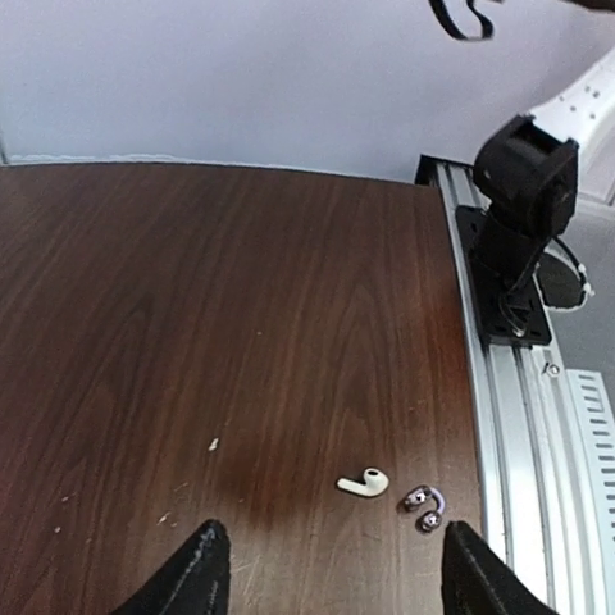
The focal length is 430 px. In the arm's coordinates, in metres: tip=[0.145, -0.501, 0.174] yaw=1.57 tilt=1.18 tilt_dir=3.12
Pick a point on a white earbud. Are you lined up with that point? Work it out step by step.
White earbud: pixel (376, 481)
Where the gripper would land if lowered straight down: (321, 606)
Gap right in the picture ~ 0.033 m
Gap up in the picture ~ 0.079 m
Picture right, in the arm's axes = (cos(yaw), sin(yaw)) = (cos(1.57), sin(1.57)) = (0.001, 1.000)
Picture up, in the arm's axes = (-sin(yaw), cos(yaw)) = (-1.000, 0.001)
Move = gap right * picture right + gap up * picture up = 0.033 * (0.001, 1.000) + 0.079 * (-1.000, 0.001) = (-0.079, 0.033) m
New position = tip + move = (0.145, -0.501) + (-0.079, 0.033) = (0.066, -0.468) m
Distance to move = sqrt((-0.079)**2 + 0.033**2) = 0.086 m
Lined up (within 0.02 m)? 0.086 >= 0.02, so no
